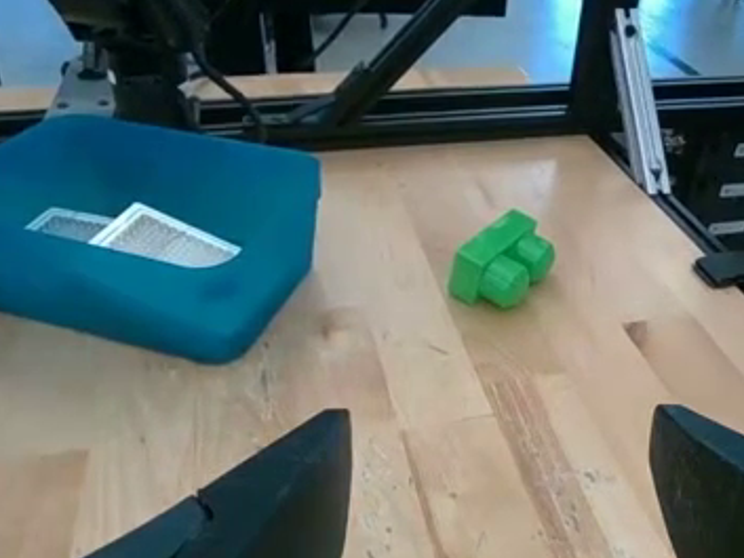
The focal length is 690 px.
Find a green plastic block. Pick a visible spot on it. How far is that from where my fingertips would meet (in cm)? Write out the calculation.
Where the fingertips would meet: pixel (496, 429), depth ≈ 11.0 cm
Green plastic block: pixel (504, 260), depth ≈ 39.2 cm
Forward = object depth - fingertip depth = 39.2 - 11.0 = 28.2 cm
Right of the fingertips ≈ 3.1 cm
Down from the fingertips ≈ -4.8 cm
Distance = √(forward² + right² + down²) = √(28.2² + 3.1² + (-4.8)²) = 28.8 cm
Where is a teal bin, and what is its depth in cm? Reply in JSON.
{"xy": [93, 165], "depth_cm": 43.7}
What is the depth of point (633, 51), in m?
0.537
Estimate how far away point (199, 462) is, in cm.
30.3
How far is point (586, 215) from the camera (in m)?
0.488
